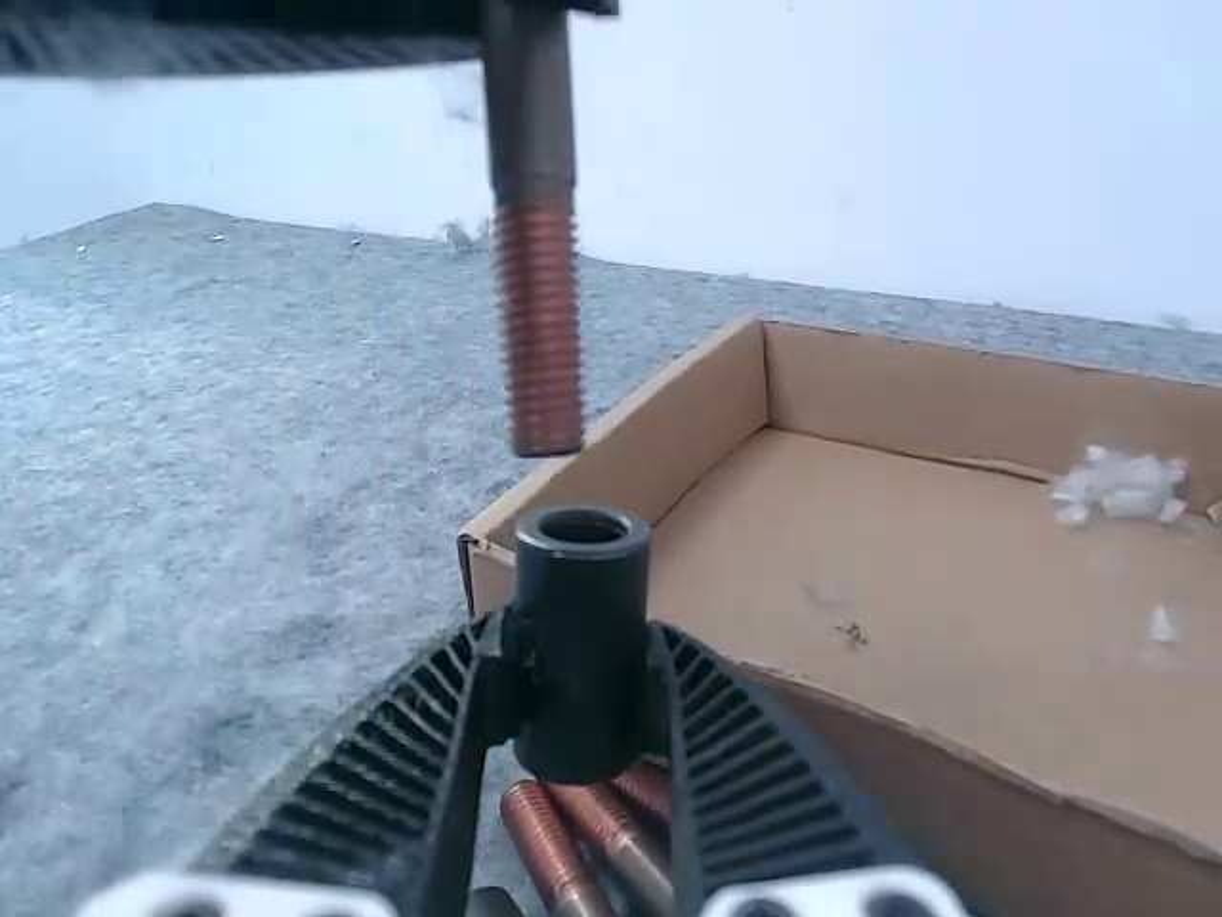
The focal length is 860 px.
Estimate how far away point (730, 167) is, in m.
0.439
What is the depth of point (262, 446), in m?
0.317
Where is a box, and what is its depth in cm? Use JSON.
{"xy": [898, 572], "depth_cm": 22.9}
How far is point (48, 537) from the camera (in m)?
0.269
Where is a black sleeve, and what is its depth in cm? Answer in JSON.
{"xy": [579, 621], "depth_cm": 11.3}
